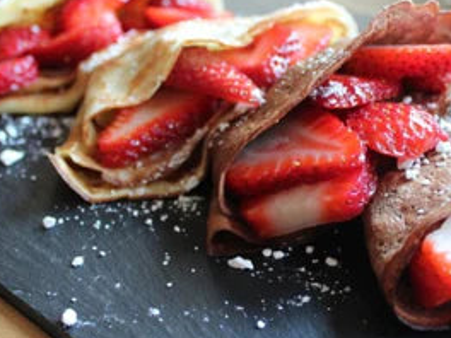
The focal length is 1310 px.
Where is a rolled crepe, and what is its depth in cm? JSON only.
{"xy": [142, 87], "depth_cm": 36.9}
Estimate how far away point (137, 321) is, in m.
0.308
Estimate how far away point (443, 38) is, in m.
0.364
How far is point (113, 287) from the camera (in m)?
0.319
